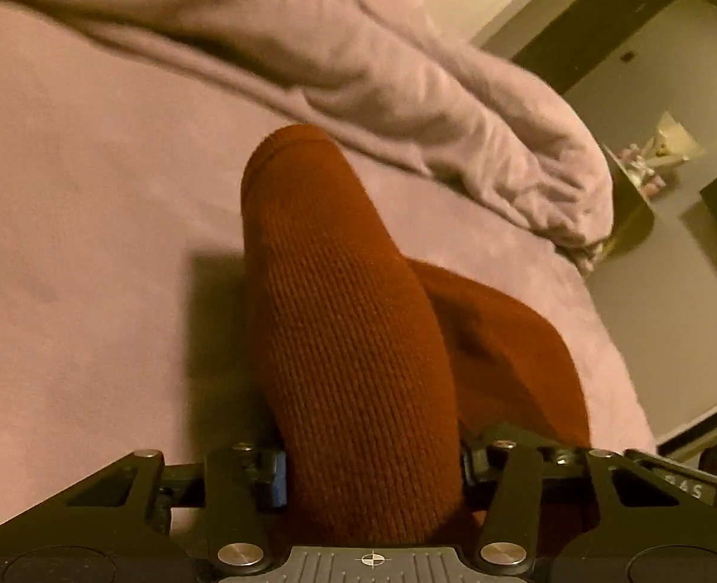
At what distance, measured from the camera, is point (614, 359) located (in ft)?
1.830

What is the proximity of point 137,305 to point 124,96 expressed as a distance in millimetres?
184

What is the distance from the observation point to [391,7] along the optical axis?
52.9cm

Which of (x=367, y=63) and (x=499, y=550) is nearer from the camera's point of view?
(x=499, y=550)

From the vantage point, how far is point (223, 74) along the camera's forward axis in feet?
1.170

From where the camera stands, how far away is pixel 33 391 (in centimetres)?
13.7

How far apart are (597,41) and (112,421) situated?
11.360 feet

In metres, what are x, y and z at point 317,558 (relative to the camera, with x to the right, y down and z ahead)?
(-0.007, 0.041, 0.059)

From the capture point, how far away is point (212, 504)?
7.3 cm

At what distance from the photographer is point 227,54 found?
36.5 cm

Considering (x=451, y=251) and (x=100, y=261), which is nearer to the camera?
(x=100, y=261)

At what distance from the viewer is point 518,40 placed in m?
3.108

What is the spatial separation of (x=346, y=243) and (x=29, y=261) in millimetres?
151

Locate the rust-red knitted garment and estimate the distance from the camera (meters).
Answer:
(358, 340), 0.122 meters

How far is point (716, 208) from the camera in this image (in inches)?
57.05

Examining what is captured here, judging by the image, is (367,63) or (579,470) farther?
(367,63)

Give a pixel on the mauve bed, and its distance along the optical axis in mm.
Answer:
[43,221], 181 mm

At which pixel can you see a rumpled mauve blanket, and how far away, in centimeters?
(370,60), 41.3 centimeters

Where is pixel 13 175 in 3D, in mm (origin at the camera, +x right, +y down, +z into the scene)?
(-186, -65, 181)

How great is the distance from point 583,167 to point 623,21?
110.78 inches
